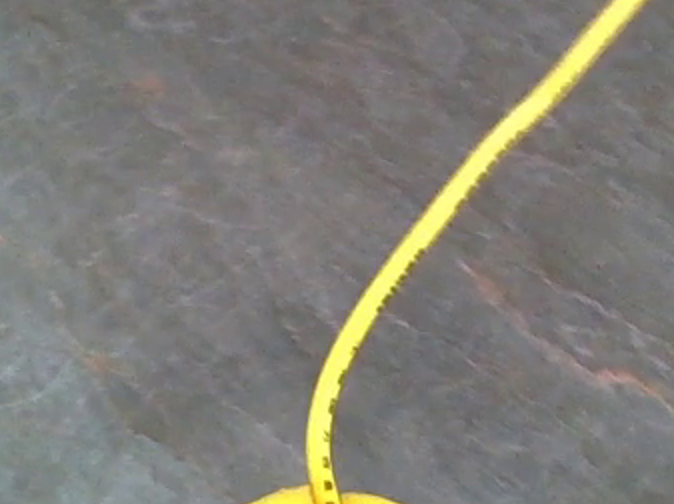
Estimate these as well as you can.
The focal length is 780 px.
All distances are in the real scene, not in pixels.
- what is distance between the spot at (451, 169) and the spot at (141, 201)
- 18.0 cm
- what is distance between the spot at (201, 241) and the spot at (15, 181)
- 11.7 cm
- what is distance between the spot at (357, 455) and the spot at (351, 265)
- 10.4 cm
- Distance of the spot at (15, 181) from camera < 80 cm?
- yep
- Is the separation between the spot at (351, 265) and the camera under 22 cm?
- nope
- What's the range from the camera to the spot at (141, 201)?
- 44.4 cm
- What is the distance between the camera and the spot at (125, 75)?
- 48.7 cm
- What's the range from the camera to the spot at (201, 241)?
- 43.3 cm
